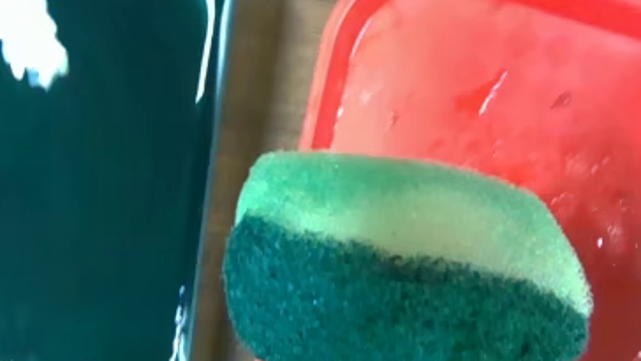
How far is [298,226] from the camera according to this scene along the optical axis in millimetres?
74

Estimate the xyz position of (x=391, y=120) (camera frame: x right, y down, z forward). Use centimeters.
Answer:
(2.9, -2.4, 22.8)

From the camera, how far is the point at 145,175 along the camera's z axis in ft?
0.73

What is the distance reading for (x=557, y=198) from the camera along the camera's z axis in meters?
0.24

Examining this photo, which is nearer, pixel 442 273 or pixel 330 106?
pixel 442 273

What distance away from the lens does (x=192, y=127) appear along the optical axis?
22.1cm

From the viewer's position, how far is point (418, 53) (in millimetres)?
223

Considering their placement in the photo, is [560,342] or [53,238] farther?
[53,238]

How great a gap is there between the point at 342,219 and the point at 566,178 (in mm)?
197

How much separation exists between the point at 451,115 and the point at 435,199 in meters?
0.16

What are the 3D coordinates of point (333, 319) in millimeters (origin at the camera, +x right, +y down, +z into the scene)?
(2, 18, 72)

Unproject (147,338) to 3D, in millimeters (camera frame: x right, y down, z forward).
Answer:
(-70, 65, 236)

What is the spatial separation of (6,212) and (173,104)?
7.3cm

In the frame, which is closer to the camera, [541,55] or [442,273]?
[442,273]

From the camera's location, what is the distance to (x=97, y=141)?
0.22 metres

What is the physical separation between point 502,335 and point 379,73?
16.3 cm

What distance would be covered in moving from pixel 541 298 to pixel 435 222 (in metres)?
0.02

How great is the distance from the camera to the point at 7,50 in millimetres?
208

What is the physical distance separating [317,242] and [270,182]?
0.046 ft

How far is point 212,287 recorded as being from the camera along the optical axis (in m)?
0.24

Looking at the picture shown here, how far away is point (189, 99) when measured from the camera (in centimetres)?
21.8
